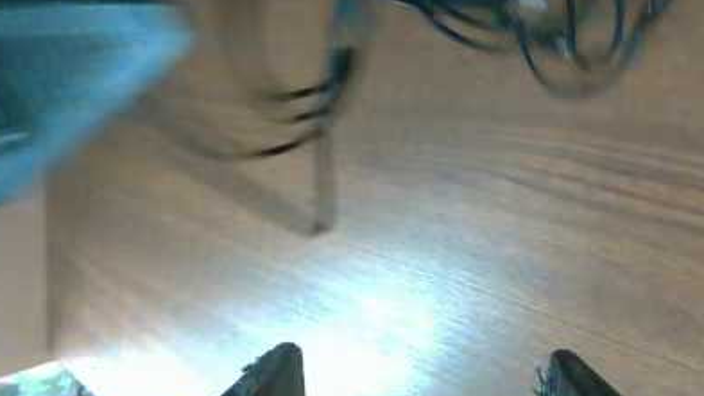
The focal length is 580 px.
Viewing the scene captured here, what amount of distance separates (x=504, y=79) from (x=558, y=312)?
138 millimetres

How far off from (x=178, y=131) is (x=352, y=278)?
0.901 ft

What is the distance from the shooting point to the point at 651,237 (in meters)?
0.280

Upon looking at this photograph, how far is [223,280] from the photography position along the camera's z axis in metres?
0.575

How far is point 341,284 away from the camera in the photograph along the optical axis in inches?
17.89

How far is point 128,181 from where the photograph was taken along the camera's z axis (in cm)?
70.7

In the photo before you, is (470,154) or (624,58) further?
(470,154)

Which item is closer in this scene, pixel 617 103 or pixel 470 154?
pixel 617 103

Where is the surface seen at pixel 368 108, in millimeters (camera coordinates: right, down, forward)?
(13, -64, 416)

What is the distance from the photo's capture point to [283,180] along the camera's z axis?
495mm

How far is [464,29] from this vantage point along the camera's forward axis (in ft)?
1.148

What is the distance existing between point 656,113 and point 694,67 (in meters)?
0.028

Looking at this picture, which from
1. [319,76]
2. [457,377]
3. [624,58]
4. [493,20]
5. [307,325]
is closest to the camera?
[624,58]

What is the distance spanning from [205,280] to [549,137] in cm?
39.6

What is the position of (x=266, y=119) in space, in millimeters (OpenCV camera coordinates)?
(-71, -68, 506)

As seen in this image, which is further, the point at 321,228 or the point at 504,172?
the point at 321,228

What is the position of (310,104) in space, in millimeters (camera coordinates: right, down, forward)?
(-31, -73, 462)

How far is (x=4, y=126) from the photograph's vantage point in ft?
0.615

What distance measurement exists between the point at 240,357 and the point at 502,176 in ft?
1.099

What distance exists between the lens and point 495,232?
349mm

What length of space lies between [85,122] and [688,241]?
0.859ft

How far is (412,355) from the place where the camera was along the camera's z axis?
0.408 m

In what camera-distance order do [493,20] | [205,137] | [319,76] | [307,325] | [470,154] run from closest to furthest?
[493,20] → [470,154] → [319,76] → [307,325] → [205,137]
